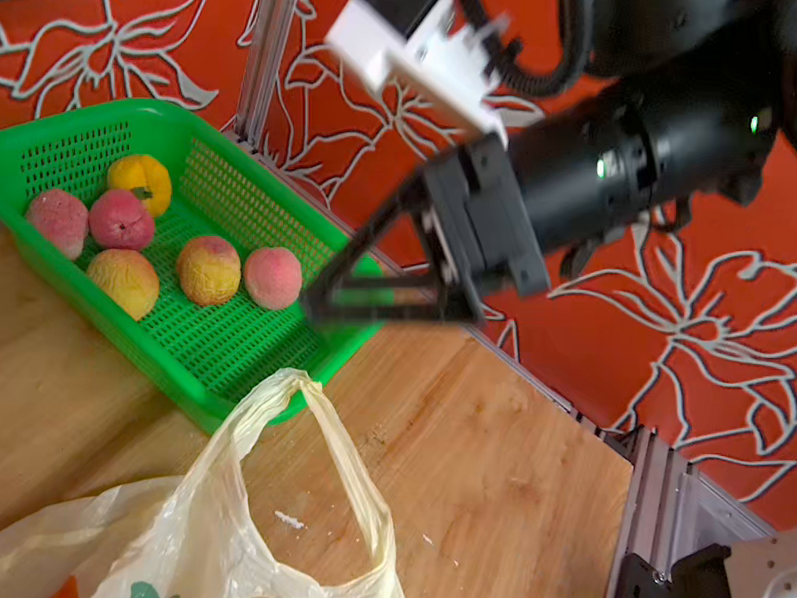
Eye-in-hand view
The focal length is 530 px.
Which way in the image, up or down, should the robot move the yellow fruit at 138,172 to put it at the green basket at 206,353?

down

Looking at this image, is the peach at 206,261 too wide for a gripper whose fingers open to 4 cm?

Yes.

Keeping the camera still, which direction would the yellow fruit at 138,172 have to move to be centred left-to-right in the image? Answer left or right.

right

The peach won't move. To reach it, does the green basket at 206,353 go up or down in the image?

up

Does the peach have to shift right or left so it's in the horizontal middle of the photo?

right

